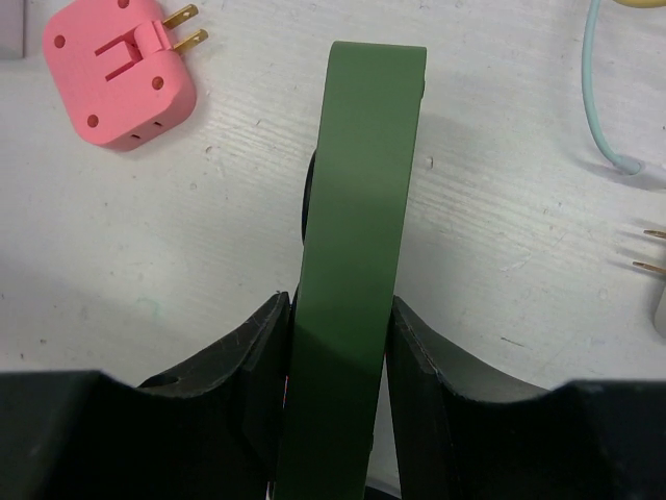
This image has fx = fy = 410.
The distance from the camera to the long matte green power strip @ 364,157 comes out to 118 mm.
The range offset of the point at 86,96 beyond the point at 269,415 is 82 mm.
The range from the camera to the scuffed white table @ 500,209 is 169 mm.
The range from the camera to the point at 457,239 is 172 mm.
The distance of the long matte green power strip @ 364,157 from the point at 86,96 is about 144 mm.
